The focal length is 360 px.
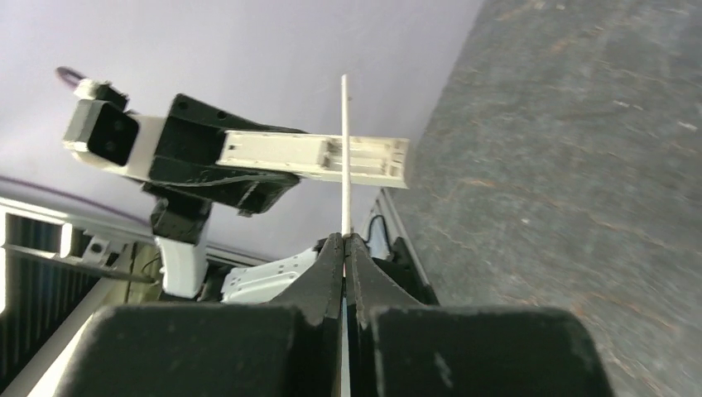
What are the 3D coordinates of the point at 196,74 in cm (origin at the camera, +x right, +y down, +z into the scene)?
(-29.7, -24.3, 69.3)

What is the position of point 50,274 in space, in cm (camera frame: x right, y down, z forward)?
(-287.7, 71.9, 341.8)

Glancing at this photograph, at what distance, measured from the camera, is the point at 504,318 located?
34 mm

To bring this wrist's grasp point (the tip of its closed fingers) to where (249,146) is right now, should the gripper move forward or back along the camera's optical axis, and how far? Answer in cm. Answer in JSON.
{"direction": "forward", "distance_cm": 12.5}

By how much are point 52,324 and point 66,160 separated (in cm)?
399.4

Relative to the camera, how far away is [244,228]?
854 mm

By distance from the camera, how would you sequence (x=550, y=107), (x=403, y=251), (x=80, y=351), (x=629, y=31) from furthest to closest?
(x=403, y=251) → (x=550, y=107) → (x=629, y=31) → (x=80, y=351)

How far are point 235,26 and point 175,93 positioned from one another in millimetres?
180

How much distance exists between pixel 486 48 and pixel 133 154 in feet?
1.673

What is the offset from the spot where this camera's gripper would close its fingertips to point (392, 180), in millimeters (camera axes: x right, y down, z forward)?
(30, -29, 86)

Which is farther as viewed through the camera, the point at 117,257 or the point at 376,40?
the point at 117,257

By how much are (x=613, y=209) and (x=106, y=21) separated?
2.656 ft

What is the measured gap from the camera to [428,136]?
26.40 inches

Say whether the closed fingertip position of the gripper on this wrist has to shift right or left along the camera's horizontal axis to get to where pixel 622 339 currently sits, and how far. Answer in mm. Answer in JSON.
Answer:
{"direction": "right", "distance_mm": 189}

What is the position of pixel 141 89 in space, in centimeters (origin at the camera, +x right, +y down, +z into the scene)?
(-40.8, -21.6, 69.6)

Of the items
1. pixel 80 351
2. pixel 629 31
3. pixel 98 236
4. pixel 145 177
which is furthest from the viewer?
pixel 98 236

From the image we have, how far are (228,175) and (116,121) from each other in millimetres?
98

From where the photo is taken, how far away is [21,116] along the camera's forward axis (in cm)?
69.6

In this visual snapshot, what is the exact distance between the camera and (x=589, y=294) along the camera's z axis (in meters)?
0.275

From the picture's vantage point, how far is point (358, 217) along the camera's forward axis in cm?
87.9

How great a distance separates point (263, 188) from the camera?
0.298 meters

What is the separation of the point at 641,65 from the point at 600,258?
0.162m

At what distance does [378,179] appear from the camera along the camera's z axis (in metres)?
0.239

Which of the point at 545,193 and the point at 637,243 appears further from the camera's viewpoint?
the point at 545,193

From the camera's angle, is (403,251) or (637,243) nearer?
(637,243)

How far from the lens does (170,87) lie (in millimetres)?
699

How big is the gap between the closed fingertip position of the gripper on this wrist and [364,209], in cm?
72.1
